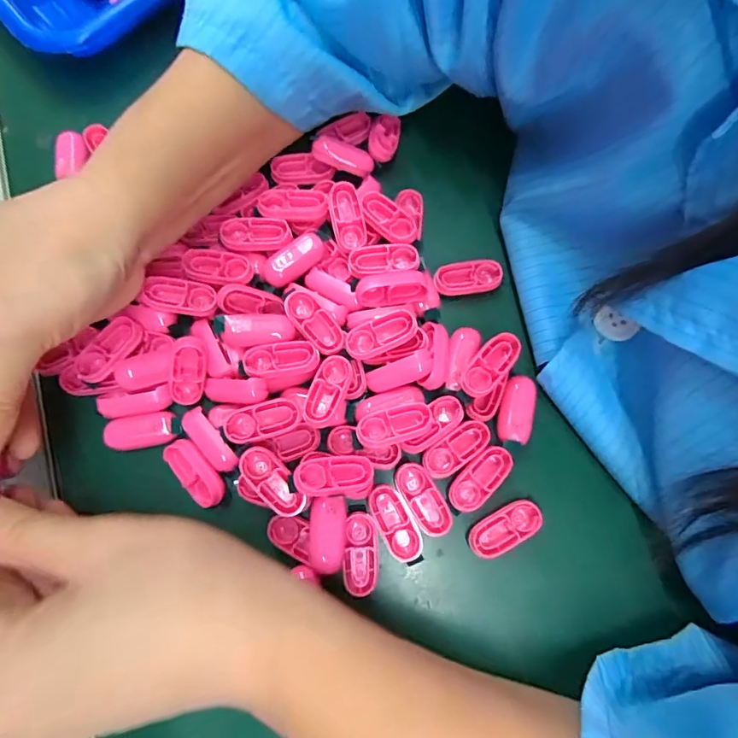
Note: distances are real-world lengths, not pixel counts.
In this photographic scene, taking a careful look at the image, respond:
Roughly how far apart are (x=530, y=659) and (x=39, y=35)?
0.394 m

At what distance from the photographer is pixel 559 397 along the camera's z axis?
22.2 cm

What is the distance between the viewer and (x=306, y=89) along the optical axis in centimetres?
22.0

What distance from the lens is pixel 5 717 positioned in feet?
0.402

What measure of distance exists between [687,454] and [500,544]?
0.083 metres

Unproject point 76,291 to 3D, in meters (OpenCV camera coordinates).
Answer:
(-0.106, -0.028, 0.173)

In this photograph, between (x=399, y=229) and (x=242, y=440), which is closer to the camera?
(x=242, y=440)

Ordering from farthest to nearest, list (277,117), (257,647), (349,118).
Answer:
(349,118)
(277,117)
(257,647)

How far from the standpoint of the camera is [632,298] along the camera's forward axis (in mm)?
194

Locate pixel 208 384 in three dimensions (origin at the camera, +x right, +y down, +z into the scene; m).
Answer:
(-0.075, 0.007, 0.223)

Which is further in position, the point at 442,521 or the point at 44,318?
the point at 442,521

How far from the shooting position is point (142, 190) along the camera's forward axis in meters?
0.190

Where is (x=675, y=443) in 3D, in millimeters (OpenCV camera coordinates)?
(121, 30, 190)

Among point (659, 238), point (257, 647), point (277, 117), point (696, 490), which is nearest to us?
point (257, 647)

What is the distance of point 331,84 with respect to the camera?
22.3cm

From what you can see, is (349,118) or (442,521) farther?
(349,118)

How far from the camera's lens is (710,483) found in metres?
0.178

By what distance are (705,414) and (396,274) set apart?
0.138 metres

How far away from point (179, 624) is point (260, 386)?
0.100 m

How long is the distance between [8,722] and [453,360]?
0.194 m

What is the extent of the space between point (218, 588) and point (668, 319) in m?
0.184

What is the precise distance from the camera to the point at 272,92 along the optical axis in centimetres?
21.3

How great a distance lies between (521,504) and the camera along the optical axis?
216 mm
